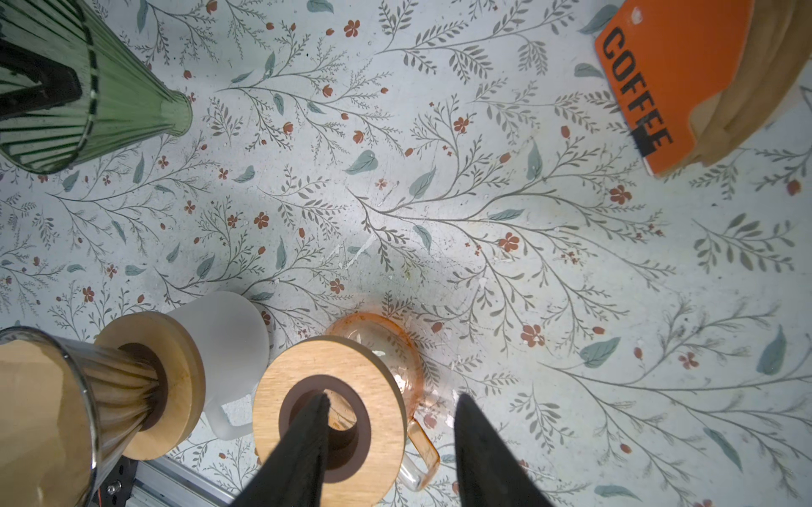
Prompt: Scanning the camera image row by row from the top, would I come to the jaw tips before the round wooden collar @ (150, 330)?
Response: No.

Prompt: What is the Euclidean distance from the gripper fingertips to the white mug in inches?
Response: 8.4 inches, roughly.

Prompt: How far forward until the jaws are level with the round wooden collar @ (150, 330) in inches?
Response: Around 3.9 inches to go.

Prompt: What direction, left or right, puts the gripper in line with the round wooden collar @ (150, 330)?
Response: Left for the round wooden collar @ (150, 330).

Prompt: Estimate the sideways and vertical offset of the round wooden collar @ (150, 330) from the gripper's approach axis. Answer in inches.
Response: Move the gripper 6.8 inches left and 2.2 inches down.

